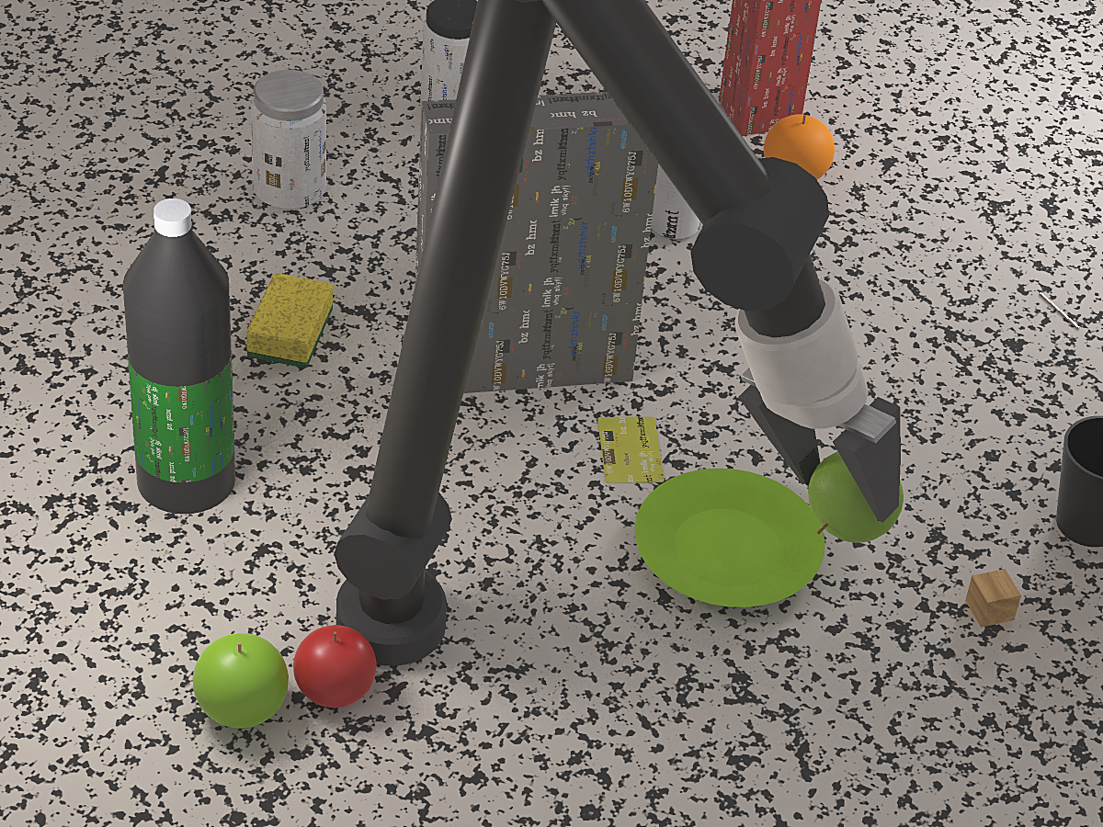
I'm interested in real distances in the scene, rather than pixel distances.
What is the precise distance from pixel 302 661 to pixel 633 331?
0.494 metres

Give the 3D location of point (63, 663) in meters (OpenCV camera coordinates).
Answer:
(-0.407, 0.209, 2.086)

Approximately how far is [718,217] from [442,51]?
3.303 ft

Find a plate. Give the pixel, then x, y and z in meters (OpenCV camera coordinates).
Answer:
(729,538), at (0.159, 0.111, 2.235)

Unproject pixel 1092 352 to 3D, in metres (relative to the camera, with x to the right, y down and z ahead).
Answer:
(0.531, -0.060, 2.455)

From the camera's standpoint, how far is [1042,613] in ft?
7.213

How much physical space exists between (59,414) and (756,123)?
2.702 feet

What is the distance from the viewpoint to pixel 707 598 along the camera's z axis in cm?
216.2

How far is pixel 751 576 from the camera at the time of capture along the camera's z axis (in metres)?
2.203

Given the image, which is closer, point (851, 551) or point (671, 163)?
point (671, 163)

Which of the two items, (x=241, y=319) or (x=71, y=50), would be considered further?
(x=71, y=50)

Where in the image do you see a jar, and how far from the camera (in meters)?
(289, 139), 2.466 meters

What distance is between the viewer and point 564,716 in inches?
81.89

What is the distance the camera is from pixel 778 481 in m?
2.296

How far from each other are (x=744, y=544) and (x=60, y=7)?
105.3 cm

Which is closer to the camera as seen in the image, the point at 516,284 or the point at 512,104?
the point at 512,104

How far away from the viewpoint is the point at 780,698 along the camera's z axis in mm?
2109

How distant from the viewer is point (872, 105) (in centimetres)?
272.7

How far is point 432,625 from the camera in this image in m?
2.098
